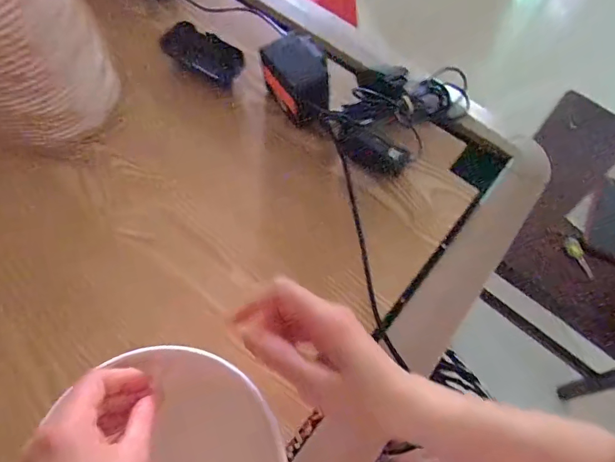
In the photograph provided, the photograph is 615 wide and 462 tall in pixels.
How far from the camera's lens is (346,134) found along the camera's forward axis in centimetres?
48.7

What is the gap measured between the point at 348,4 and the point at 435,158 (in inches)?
21.41

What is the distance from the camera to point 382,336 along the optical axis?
1.381ft

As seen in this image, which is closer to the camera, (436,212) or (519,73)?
(436,212)

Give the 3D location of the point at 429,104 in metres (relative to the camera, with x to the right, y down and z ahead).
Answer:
(0.147, -0.152, 0.528)

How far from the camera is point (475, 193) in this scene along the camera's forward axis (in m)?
0.487

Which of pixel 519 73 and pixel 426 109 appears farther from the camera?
pixel 519 73

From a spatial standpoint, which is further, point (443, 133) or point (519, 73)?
point (519, 73)

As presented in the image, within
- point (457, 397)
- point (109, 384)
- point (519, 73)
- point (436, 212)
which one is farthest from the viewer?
point (519, 73)

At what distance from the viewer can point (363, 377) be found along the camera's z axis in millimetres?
280

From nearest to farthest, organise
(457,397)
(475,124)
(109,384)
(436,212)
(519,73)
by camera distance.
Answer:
(109,384)
(457,397)
(436,212)
(475,124)
(519,73)

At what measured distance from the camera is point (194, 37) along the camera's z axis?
56.2 cm

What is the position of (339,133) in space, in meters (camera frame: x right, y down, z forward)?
(0.035, -0.108, 0.486)

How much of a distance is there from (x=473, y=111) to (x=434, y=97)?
0.056m

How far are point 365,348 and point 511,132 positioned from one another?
1.294 metres

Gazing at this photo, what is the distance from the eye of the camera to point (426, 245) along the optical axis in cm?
46.7

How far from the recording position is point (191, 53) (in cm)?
56.0

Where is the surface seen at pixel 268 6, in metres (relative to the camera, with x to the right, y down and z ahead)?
(-0.054, -0.315, 0.615)

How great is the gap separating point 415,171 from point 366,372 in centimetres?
27.5

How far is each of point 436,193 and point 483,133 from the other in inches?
4.50

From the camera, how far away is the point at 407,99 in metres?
0.508

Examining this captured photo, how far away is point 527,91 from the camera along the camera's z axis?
4.316 feet

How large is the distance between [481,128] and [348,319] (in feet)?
1.174
